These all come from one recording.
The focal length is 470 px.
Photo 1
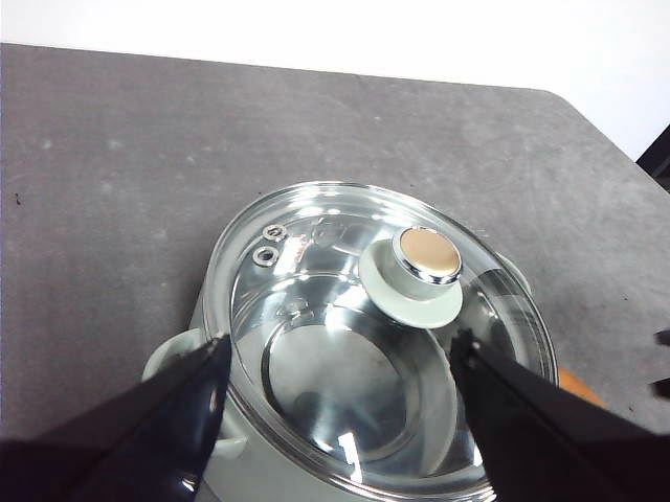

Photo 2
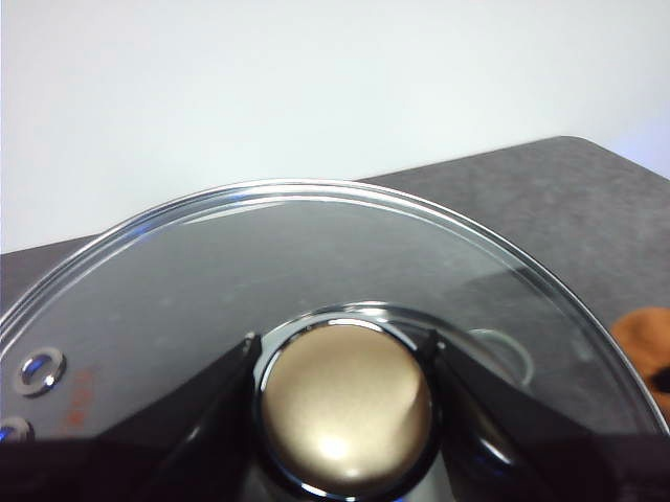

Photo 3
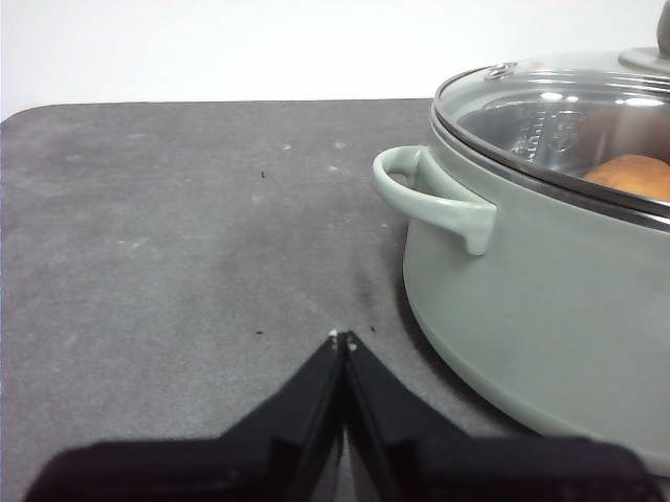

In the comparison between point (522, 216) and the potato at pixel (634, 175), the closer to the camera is point (522, 216).
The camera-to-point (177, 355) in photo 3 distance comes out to 28.2 cm.
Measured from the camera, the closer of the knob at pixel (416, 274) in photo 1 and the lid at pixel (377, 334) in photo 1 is the knob.
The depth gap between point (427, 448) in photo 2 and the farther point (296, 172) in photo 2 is 74.7 cm.
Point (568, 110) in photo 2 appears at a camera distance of 102.5 cm.
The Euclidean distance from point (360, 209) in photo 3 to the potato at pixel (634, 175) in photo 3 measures 21.7 cm.
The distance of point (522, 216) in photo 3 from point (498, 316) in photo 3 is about 5.0 cm.
